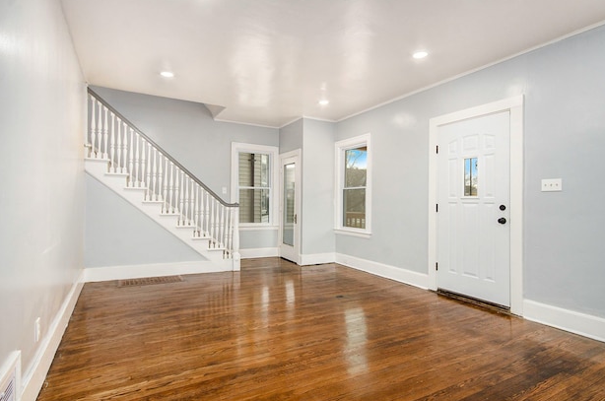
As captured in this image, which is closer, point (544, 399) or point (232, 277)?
point (544, 399)

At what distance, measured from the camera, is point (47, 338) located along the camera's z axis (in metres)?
2.19

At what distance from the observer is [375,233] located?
17.1 ft

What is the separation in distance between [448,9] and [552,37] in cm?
122

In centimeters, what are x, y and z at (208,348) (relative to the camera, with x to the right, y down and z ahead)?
(-73, 114, 253)

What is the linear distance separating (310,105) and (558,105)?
3217 mm

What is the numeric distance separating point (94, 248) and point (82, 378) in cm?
293

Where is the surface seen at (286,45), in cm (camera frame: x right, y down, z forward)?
(-16, -155, 330)

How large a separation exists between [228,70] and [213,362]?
3170 mm

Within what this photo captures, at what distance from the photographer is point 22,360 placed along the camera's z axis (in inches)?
65.9

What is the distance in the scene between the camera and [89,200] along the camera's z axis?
4495 mm

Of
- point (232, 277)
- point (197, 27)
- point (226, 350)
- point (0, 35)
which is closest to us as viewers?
point (0, 35)

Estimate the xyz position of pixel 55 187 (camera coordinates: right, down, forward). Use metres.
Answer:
(-1.91, -0.10, 2.52)

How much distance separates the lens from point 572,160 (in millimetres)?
2973

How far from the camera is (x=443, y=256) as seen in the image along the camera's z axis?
13.6 ft

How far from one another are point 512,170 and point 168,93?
459 centimetres

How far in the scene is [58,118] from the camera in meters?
2.56

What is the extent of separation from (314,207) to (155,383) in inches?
165

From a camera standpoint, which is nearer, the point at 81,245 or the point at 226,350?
the point at 226,350

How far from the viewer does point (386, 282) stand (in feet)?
15.5

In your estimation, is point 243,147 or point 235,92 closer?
point 235,92

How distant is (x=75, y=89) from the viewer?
3474 millimetres

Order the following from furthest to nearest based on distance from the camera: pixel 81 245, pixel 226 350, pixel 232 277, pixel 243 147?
pixel 243 147
pixel 232 277
pixel 81 245
pixel 226 350
